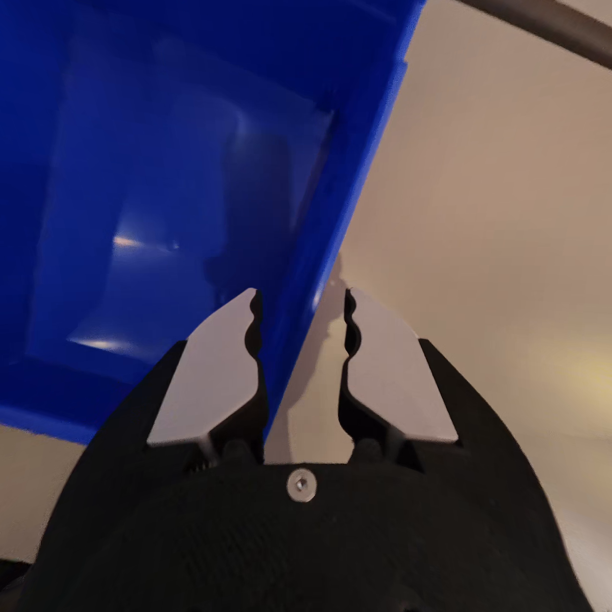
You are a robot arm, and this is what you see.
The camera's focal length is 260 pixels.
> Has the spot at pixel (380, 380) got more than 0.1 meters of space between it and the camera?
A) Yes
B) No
B) No
